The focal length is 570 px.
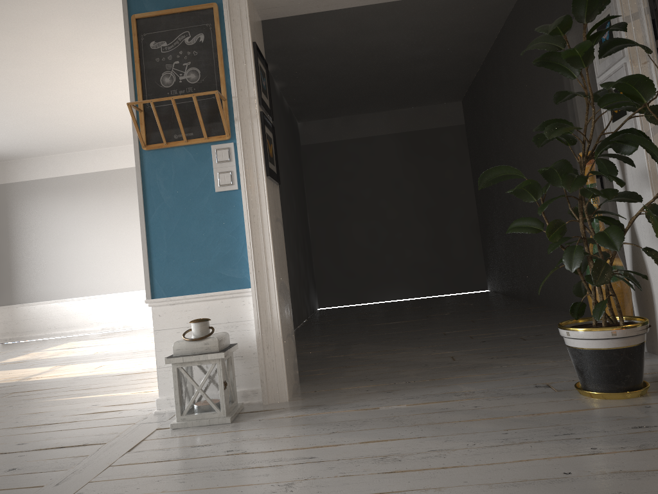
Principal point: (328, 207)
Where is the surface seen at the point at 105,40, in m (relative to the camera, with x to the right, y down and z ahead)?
(-2.12, -1.58, 5.37)

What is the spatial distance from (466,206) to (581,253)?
6.63 meters

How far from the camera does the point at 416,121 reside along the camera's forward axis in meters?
9.08

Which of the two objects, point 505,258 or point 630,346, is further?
point 505,258

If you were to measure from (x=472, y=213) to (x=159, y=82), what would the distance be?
6.60 meters

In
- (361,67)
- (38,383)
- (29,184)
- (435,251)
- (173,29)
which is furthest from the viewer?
(29,184)

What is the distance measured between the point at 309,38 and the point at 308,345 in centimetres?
308

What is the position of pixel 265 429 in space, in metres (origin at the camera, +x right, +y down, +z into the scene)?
(-0.27, 0.95, 2.44)

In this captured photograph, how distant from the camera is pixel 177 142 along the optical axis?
3099mm

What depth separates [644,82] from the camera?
7.28 feet

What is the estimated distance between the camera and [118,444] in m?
2.47

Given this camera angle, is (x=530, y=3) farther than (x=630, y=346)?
Yes

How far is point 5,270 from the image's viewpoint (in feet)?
30.8

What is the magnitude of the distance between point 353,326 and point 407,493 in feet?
14.3

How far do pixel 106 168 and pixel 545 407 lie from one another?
8.58 meters

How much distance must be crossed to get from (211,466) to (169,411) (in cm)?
100

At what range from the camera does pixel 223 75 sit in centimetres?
311

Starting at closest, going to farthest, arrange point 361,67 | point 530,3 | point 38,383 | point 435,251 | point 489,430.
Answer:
point 489,430, point 38,383, point 530,3, point 361,67, point 435,251

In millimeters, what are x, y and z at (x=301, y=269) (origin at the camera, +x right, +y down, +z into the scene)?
(-363, 801, 7382)

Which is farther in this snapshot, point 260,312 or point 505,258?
point 505,258

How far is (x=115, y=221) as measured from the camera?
933 centimetres

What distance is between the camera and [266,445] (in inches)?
87.1

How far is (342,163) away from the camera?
911 centimetres
